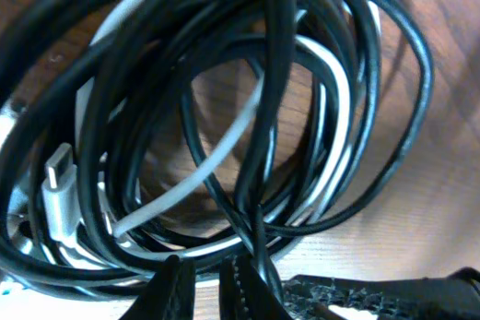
Q1. Left or right of the claw is the small white plug at (56, 180)?
A1. left

Q2. Find the depth of the small white plug at (56, 180). Use centimeters. Digits only.
A2. 7.5

